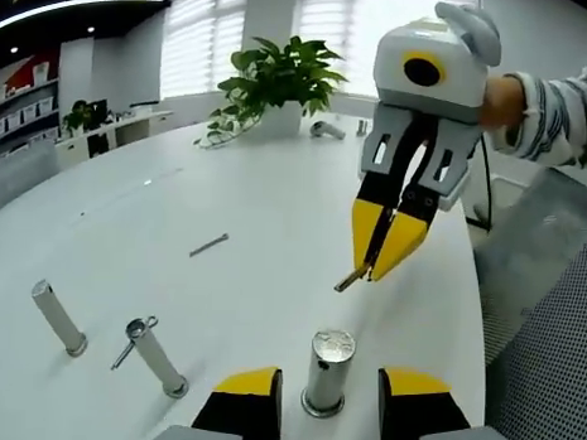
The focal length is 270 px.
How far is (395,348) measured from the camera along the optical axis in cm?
17.3

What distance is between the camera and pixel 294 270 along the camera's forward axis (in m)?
0.257

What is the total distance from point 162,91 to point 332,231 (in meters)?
4.363

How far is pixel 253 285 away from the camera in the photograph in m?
0.236

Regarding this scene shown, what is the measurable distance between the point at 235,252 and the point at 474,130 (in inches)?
9.78

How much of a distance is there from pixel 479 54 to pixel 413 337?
8.35 inches

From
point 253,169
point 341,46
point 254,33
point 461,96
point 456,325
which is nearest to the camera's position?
point 461,96

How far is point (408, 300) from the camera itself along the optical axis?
8.63 inches

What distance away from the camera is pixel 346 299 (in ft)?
0.726

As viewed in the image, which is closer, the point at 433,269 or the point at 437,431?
the point at 437,431

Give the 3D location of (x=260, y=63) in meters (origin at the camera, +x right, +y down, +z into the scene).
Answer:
(-0.120, -0.515, 0.768)

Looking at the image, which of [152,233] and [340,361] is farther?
[152,233]

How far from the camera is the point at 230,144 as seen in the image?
778 millimetres

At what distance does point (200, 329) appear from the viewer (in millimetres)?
187

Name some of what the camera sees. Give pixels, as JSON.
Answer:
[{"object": "mesh chair", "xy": [586, 363]}]

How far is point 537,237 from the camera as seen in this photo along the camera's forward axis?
0.209 metres

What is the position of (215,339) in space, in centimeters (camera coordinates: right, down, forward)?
(-6.1, 8.7, 18.0)

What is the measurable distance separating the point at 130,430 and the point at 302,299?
0.174 metres
